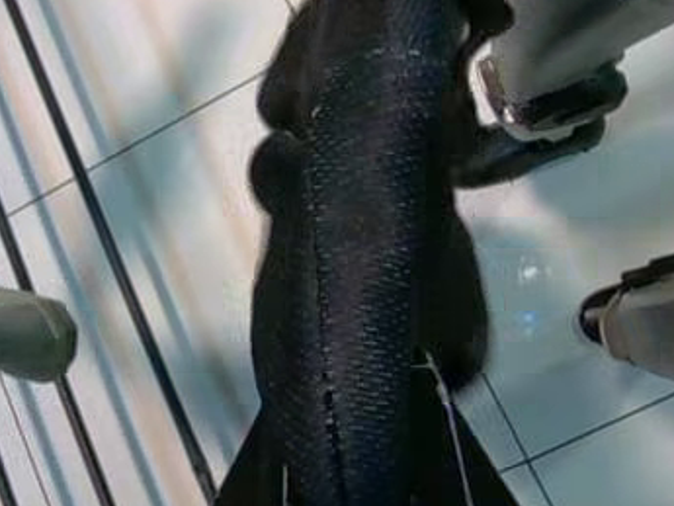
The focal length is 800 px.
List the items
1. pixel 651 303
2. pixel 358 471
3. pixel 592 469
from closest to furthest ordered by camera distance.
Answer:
pixel 358 471
pixel 651 303
pixel 592 469

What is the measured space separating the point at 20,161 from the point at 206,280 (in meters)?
0.29

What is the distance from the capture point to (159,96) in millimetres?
962

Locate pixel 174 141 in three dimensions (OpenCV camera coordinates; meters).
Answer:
(-0.196, -0.134, 0.951)

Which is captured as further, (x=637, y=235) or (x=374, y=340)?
(x=637, y=235)

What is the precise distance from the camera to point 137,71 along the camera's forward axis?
97.1 cm

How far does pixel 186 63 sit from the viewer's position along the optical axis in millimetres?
962

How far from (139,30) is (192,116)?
0.14 m

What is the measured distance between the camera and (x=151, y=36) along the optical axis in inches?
38.35

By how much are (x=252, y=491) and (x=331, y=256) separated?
0.93 inches

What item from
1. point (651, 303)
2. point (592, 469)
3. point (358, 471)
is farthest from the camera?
point (592, 469)

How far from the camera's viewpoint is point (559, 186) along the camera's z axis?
870 mm

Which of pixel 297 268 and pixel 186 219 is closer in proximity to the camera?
pixel 297 268

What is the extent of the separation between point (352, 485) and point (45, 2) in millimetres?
1060

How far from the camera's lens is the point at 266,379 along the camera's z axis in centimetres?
8.0

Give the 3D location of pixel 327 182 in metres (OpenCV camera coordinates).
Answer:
(-0.001, -0.007, 0.080)

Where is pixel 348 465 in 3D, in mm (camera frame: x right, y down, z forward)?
(1, 19, 73)

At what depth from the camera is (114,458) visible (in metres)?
0.91

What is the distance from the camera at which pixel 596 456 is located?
0.81 meters

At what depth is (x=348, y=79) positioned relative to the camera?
8.2 centimetres

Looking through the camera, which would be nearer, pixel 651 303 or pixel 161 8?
pixel 651 303

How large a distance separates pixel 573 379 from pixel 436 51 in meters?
0.81
